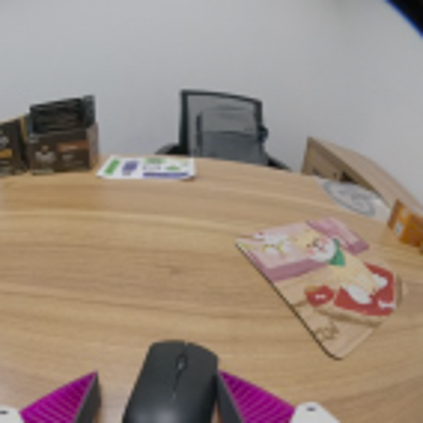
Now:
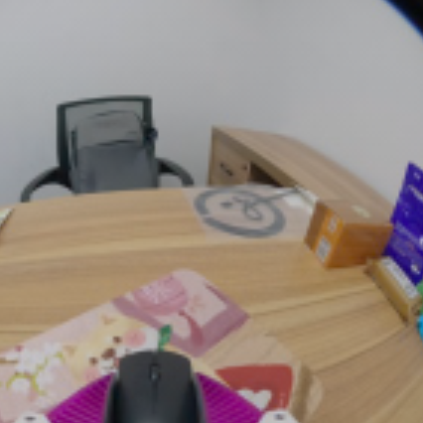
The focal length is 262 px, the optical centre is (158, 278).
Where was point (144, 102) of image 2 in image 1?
[257, 105]
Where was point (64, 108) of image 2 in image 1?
[186, 95]
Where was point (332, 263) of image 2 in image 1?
[403, 238]
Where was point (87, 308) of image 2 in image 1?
[292, 222]
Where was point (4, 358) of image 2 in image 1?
[252, 236]
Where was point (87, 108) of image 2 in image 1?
[208, 100]
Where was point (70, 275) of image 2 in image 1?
[271, 205]
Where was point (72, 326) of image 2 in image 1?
[289, 228]
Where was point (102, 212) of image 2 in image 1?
[270, 178]
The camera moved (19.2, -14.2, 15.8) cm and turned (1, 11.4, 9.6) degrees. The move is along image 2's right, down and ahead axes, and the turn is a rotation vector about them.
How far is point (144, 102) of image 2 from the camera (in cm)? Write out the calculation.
Match in image 1: (257, 105)
Lens distortion: too large to triangulate
Depth by eye: about 95.0 cm
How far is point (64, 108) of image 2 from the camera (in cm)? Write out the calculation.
Match in image 1: (186, 95)
Lens distortion: too large to triangulate
Depth by eye: about 89.6 cm
